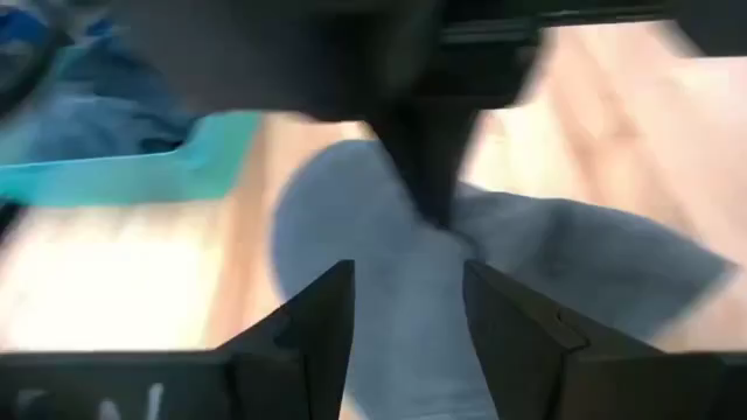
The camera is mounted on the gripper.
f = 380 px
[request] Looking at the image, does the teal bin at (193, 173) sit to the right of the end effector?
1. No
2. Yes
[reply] 1.
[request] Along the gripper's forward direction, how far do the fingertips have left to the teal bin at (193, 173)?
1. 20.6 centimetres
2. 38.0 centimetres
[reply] 1.
